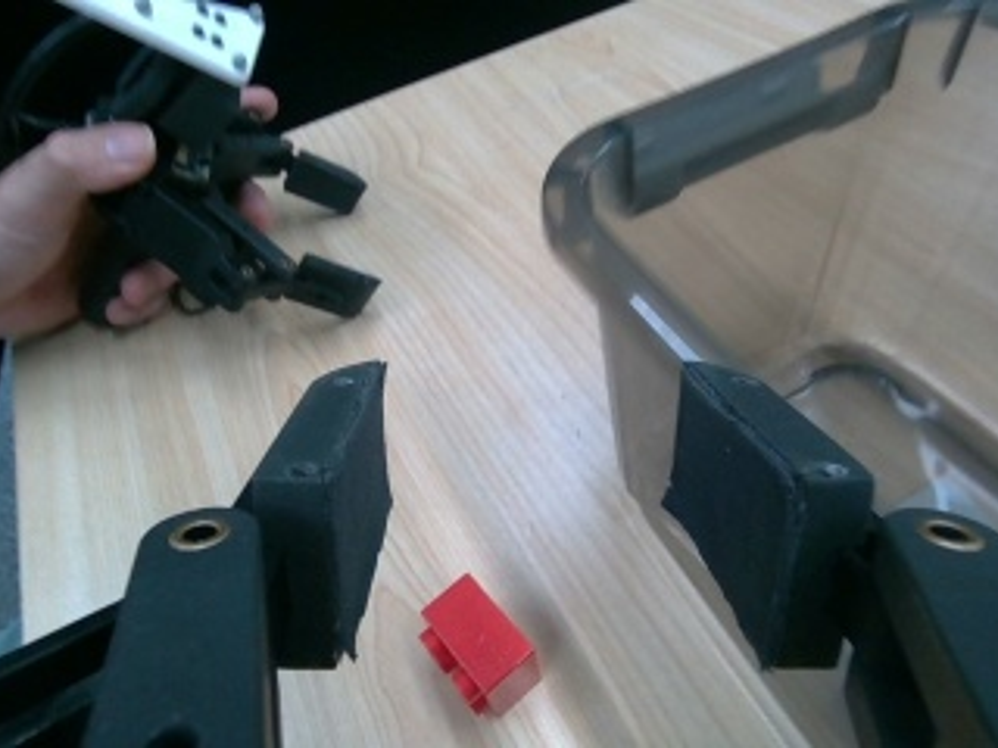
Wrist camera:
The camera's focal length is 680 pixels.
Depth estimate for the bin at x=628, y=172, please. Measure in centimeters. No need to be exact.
around 18 centimeters

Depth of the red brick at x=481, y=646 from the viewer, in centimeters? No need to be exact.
around 19 centimeters

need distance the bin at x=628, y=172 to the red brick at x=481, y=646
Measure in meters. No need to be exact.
around 0.14 meters

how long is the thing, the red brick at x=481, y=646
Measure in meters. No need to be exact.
around 0.04 meters

